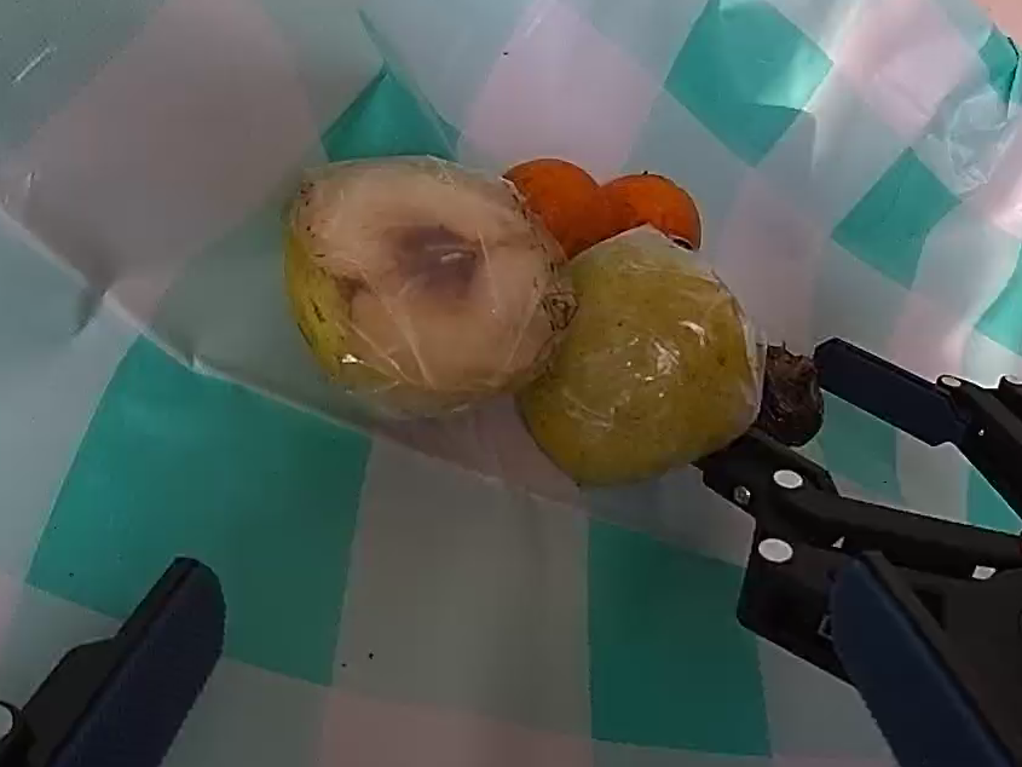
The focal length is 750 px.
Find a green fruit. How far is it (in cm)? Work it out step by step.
Pixel: (651, 382)
Edges: (521, 415), (739, 306)
Size in the image = √((739 - 521)² + (415 - 306)²) = 244 px
Real size ≈ 5.9 cm
Depth = focal length · real size / size in the image = 750 · 5.9 / 244 = 18.1 cm
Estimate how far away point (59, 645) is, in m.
0.095
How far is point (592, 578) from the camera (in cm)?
16.7
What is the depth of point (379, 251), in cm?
14.7
